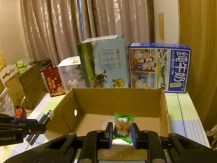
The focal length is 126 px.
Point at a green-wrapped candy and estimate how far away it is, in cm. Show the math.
Pixel: (122, 126)
Edge pixels: (123, 140), (125, 114)
Apparent span = √((125 - 123)² + (140 - 114)²) = 26 px
Real span ≈ 2.9 cm
Distance from the camera = focal length × real span / apparent span = 126 × 2.9 / 26 = 14.1 cm
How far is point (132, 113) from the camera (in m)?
0.460
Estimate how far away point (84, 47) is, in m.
0.470
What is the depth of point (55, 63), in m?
1.453
